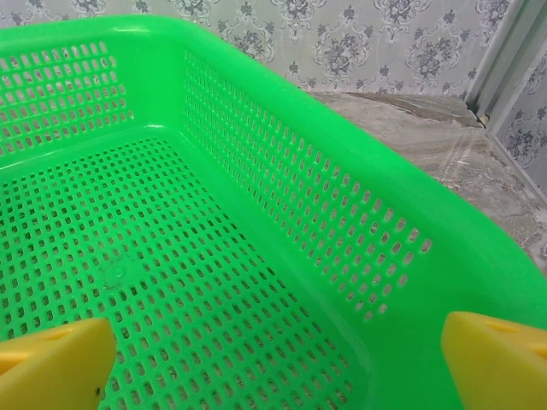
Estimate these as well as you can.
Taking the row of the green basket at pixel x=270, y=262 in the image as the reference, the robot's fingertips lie below it.
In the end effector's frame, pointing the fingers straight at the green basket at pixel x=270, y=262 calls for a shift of 3 mm left and 59 mm down.
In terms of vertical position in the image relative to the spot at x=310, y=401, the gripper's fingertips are further up.
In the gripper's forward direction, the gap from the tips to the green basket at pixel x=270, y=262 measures 117 mm.
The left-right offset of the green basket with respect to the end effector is 3 mm left.
